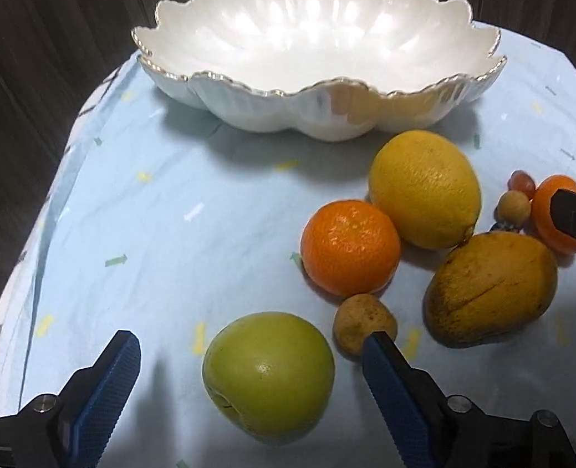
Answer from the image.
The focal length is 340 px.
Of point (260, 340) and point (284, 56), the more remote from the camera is point (284, 56).
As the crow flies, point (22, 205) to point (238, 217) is 28 inches.
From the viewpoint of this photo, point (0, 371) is 5 inches away.
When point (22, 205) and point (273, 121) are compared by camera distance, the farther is point (22, 205).
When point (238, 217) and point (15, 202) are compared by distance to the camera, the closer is point (238, 217).
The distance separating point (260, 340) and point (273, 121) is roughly 5 inches.
